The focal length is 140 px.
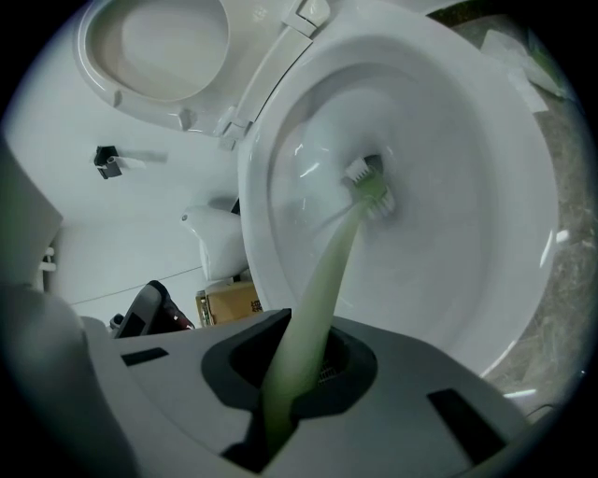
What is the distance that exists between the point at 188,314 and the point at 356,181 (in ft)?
6.410

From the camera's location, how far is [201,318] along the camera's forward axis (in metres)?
0.959

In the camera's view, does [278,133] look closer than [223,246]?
Yes

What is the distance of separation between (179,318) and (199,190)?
3.986 ft

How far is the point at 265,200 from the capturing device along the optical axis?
26.1 cm

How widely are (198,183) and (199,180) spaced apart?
38 millimetres

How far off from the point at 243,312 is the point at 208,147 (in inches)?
37.27

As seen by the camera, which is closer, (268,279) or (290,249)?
(268,279)

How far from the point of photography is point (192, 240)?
1492 millimetres

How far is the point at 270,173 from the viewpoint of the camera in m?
0.266

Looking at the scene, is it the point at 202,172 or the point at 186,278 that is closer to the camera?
the point at 202,172

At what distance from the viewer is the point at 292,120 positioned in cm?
22.6

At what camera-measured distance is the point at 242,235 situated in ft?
3.856

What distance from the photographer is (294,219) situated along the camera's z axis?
0.289 m

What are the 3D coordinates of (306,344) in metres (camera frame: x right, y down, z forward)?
(0.006, 0.062, 0.072)

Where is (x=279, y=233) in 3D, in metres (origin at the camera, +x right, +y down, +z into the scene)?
(-0.031, -0.013, 0.262)

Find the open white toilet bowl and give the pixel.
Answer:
[468, 187]

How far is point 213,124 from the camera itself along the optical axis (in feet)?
0.728
